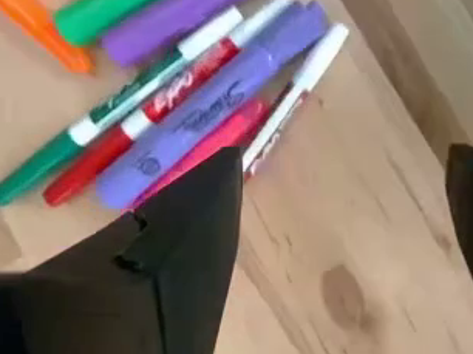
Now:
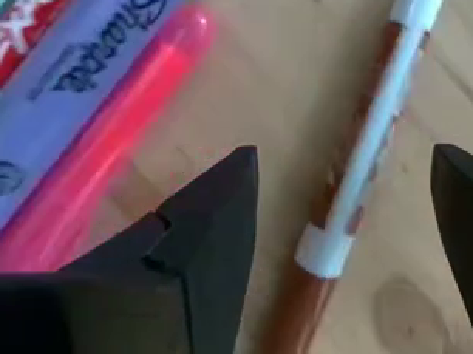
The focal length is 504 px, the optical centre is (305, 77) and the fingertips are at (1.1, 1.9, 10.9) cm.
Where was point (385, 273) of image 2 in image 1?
[333, 261]
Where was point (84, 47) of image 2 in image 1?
[201, 111]
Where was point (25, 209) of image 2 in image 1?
[155, 184]
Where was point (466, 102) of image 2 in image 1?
[394, 176]
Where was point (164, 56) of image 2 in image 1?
[237, 120]
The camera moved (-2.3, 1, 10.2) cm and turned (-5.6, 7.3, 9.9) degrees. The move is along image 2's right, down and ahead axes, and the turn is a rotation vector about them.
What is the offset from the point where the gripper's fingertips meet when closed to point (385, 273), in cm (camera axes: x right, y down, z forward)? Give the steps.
Same point in image 1: (333, 261)
Lens distortion: small
With the camera's turn undone = (333, 261) rotated by (5.6, -7.3, -9.9) degrees = (295, 205)
Disparity in x = 295 − 385 = -90 px
Pixels from centre = 295 − 305 = -10 px
Depth = (focal length × move right − pixels from centre × move ahead) ÷ disparity = (504 × (-2.3) − (-10) × 10.2) ÷ (-90) = (-1159.2 − (-102)) ÷ (-90) = -1057.2 ÷ (-90) = 11.7 cm
Right of the camera = (x − centre x) × depth ÷ focal length = (385 − 305) × 11.7 ÷ 504 = 1.9 cm
Down from the camera = (y − centre y) × depth ÷ focal length = (273 − 77) × 11.7 ÷ 504 = 4.5 cm
From the fingertips = (right, down, depth) − fingertips = (1.9, 4.5, 11.7) − (1.1, 1.9, 10.9) = (0.8, 2.6, 0.8) cm
Between the fingers? no
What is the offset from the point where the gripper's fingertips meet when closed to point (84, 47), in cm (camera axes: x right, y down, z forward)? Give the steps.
Same point in image 1: (201, 111)
Lens distortion: too large to triangulate
Estimated depth ≈ 9.9 cm
Right of the camera = (x − centre x) × depth ÷ focal length = (84 − 305) × 9.9 ÷ 504 = -4.3 cm
Down from the camera = (y − centre y) × depth ÷ focal length = (47 − 77) × 9.9 ÷ 504 = -0.6 cm
From the fingertips = (right, down, depth) − fingertips = (-4.3, -0.6, 9.9) − (1.1, 1.9, 10.9) = (-5.4, -2.5, -1.0) cm
Between the fingers? no
